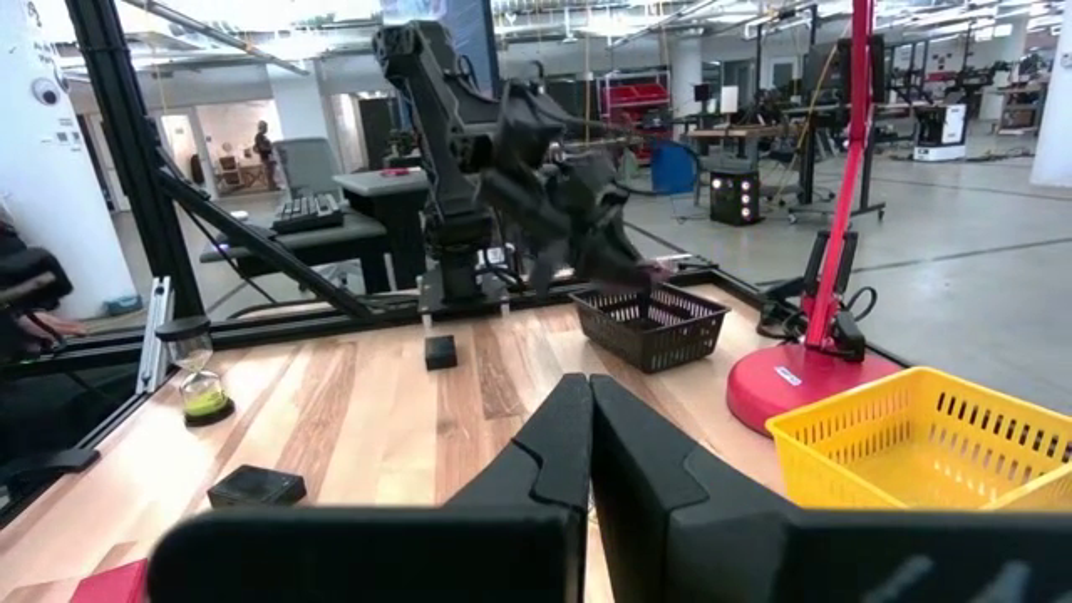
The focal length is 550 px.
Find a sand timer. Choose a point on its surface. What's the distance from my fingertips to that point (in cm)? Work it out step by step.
Where the fingertips would meet: pixel (591, 400), depth: about 10.9 cm
Sand timer: pixel (185, 334), depth: about 50.4 cm
Forward = object depth - fingertip depth = 50.4 - 10.9 = 39.5 cm
Right of the fingertips: about -34.0 cm
Down from the fingertips: about 0.6 cm
Total distance = sqrt(forward^2 + right^2 + down^2) = sqrt(39.5^2 + (-34.0)^2 + 0.6^2) = 52.1 cm
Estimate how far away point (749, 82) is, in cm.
467.3
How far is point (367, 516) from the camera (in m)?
0.035
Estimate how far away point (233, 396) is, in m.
0.584
